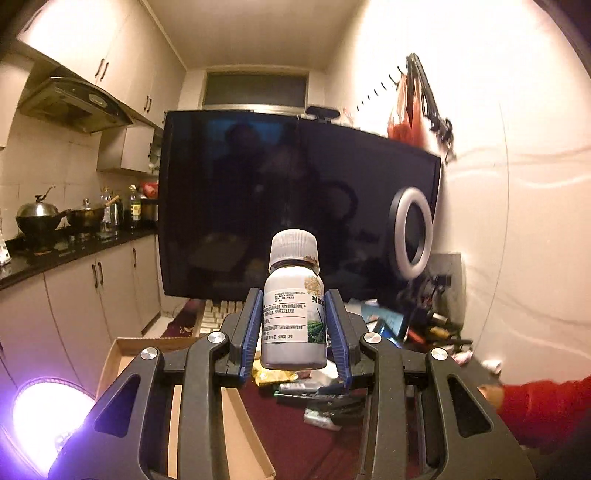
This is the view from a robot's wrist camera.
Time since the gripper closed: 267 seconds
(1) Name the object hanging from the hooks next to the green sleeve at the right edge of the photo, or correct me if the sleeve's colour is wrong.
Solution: The sleeve at the right edge is red, not green.
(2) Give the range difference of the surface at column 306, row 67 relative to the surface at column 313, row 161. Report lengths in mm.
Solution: That's about 1565mm.
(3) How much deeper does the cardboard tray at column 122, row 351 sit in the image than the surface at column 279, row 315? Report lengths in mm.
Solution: 195mm.
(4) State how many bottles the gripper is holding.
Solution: One bottle.
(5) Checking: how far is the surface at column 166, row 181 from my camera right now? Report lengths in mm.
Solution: Maybe 436mm.
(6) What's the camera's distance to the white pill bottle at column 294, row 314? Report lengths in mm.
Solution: 101mm or so.
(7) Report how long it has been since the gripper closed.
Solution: It has been 267 seconds since the gripper closed.
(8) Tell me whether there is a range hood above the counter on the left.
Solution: Yes, there is.
